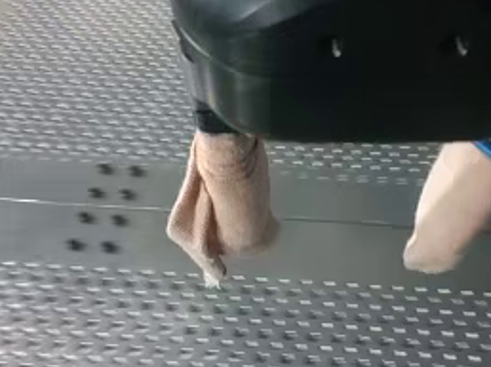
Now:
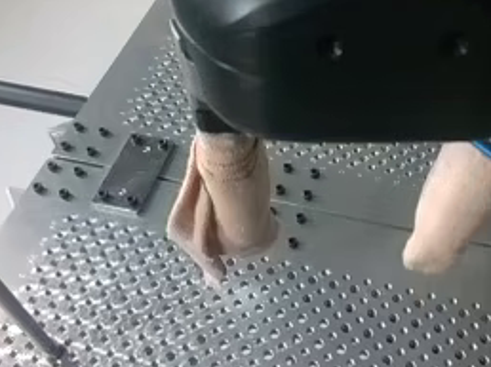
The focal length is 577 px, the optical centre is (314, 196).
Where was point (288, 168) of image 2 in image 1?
[106, 170]
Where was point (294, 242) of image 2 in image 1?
[110, 248]
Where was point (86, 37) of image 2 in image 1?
out of view
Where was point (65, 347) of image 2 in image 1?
out of view
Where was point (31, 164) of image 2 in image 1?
out of view
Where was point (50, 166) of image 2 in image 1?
out of view
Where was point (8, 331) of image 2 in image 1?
out of view
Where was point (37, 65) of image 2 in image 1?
out of view
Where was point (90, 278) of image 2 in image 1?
out of view
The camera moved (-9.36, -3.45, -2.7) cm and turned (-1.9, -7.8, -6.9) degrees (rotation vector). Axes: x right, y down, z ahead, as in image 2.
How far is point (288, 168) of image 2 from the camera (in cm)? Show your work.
In image 1: (106, 170)
Lens distortion: small
Without the rotation = (106, 170) rotated by (1.9, 7.8, 6.9) degrees = (196, 133)
Disparity in x = 196 - 288 = -92 px
Pixels from centre = 196 - 314 = -118 px
Depth = (focal length * move right - pixels from centre * move ahead) / disparity = (577 * (-9.36) - (-118) * (-2.7)) / (-92) = (-5400.72 - 318.6) / (-92) = -5719.32 / (-92) = 62.2 cm
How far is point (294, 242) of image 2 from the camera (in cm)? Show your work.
In image 1: (110, 248)
Lens distortion: small
Without the rotation = (110, 248) rotated by (1.9, 7.8, 6.9) degrees = (192, 208)
Disparity in x = 192 - 294 = -102 px
Pixels from centre = 192 - 314 = -122 px
Depth = (focal length * move right - pixels from centre * move ahead) / disparity = (577 * (-9.36) - (-122) * (-2.7)) / (-102) = (-5400.72 - 329.4) / (-102) = -5730.12 / (-102) = 56.2 cm
